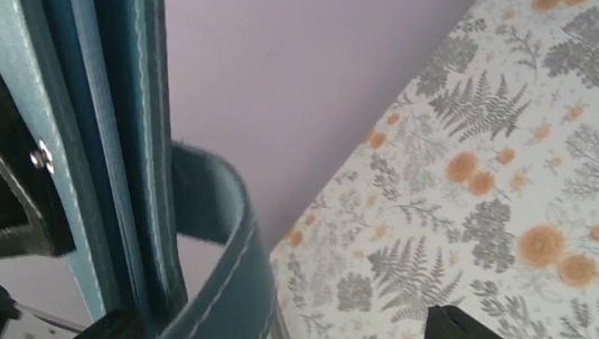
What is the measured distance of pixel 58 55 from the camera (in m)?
0.074

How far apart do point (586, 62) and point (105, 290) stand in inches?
21.84

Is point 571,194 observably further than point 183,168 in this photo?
Yes

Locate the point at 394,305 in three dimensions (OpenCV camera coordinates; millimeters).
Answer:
(108, 156, 556)

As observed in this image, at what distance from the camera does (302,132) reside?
780 millimetres

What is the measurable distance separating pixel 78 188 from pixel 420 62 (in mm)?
748

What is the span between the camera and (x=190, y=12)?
650 millimetres

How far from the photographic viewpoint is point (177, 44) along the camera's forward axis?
0.665 metres

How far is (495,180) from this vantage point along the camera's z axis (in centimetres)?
52.9

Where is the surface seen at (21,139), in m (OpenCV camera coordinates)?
(-0.075, -0.008, 0.126)

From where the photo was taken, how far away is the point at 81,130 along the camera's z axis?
0.080 metres

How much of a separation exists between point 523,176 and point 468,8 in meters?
0.352

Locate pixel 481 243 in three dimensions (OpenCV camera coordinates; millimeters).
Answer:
(188, 76, 505)

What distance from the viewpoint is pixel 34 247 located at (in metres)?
0.140

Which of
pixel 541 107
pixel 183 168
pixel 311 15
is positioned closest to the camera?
pixel 183 168

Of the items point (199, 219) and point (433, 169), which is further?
point (433, 169)

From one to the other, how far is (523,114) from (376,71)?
27.0 centimetres

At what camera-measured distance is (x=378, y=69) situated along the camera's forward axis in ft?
2.493

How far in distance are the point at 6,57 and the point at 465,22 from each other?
707 mm

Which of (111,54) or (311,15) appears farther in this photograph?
(311,15)

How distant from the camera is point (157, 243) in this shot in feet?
0.286

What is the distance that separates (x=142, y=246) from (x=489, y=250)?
466mm

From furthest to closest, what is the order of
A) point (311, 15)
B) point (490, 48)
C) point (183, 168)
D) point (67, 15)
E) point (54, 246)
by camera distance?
point (311, 15), point (490, 48), point (54, 246), point (183, 168), point (67, 15)
